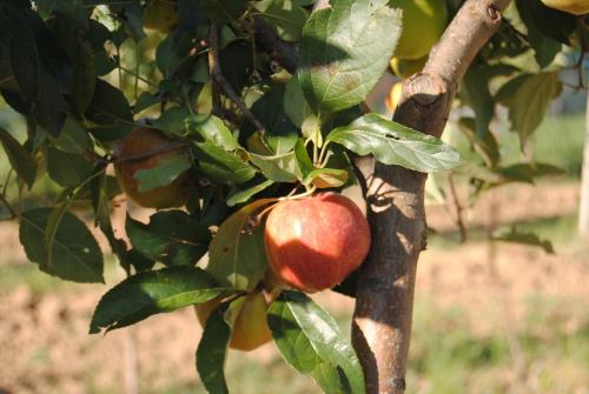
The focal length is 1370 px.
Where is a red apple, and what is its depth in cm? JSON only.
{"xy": [316, 240], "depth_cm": 93.9}
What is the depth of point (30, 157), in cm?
105.9
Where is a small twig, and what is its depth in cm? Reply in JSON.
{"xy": [224, 81], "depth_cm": 101.8}
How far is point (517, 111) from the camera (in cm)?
126.4
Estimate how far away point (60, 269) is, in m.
1.121
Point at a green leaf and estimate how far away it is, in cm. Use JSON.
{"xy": [152, 296], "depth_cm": 94.6}
